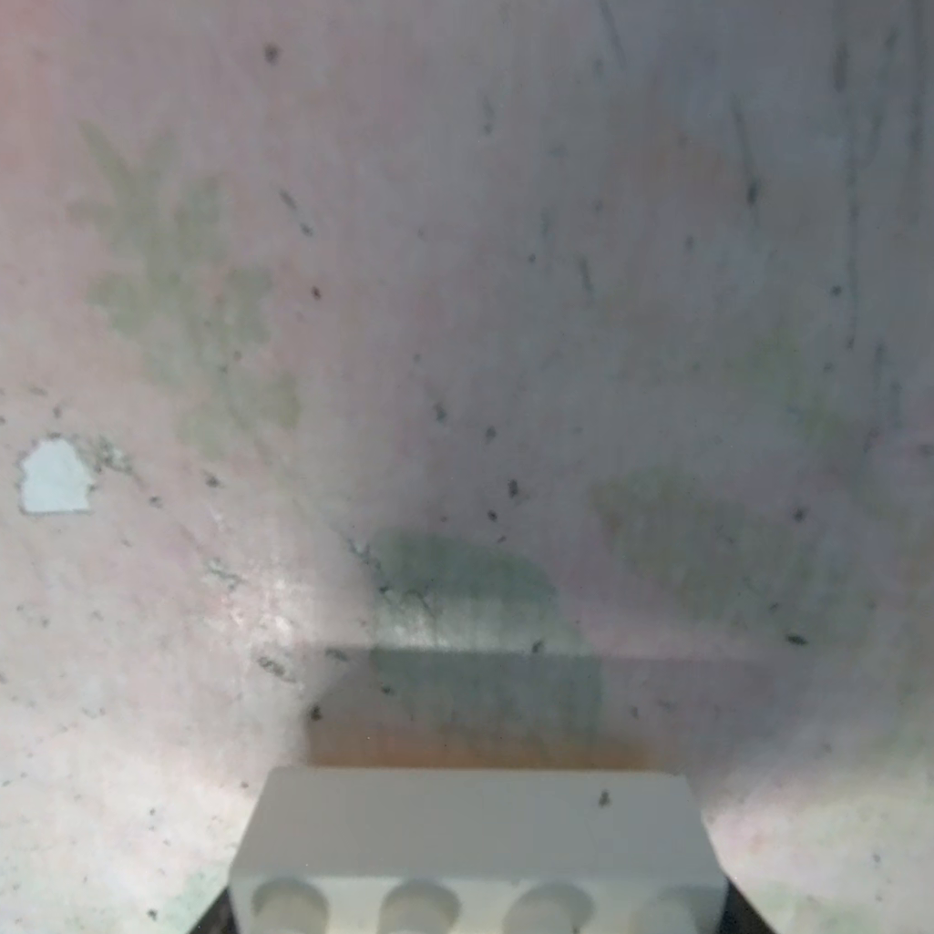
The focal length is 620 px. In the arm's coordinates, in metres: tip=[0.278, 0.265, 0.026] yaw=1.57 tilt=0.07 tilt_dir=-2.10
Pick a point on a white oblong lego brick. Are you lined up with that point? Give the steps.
White oblong lego brick: at (285, 902)
Spot straight below the gripper: (466, 893)
Offset right in the picture ≈ -0.022 m
Offset up in the picture ≈ 0.015 m
Picture right, in the arm's axes = (cos(yaw), sin(yaw)) = (cos(1.57), sin(1.57)) = (0.001, 1.000)
Picture up, in the arm's axes = (-sin(yaw), cos(yaw)) = (-1.000, 0.001)
Move = offset right × picture right + offset up × picture up = -0.022 × (0.001, 1.000) + 0.015 × (-1.000, 0.001) = (-0.015, -0.022) m
Goal = tip + move = (0.278, 0.265) + (-0.015, -0.022) = (0.263, 0.243) m
Length of the move = √((-0.015)² + (-0.022)²) = 0.027 m
Lined up (within 0.02 m)? 0.027 ≥ 0.02, so no
